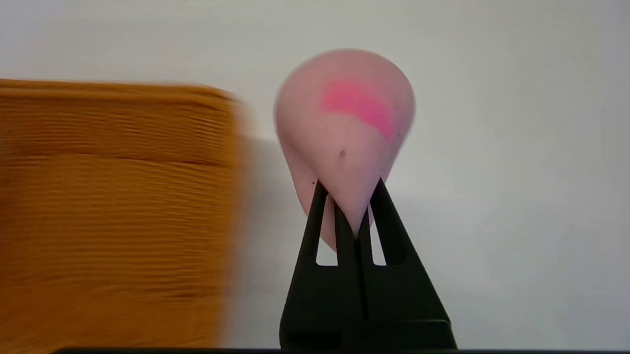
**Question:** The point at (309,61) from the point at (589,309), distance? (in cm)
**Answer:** 31 cm

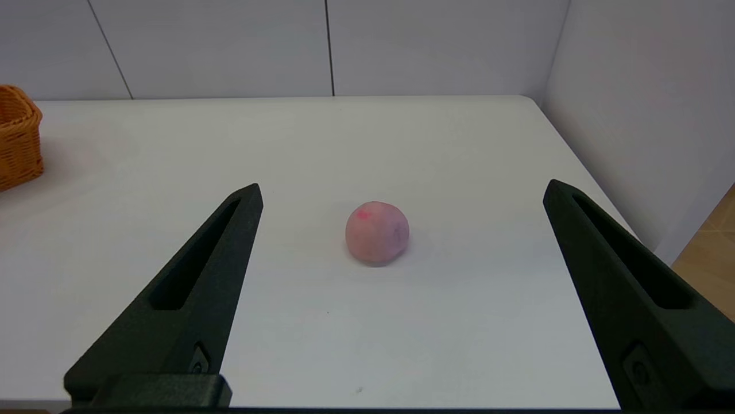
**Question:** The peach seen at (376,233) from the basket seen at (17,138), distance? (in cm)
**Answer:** 45 cm

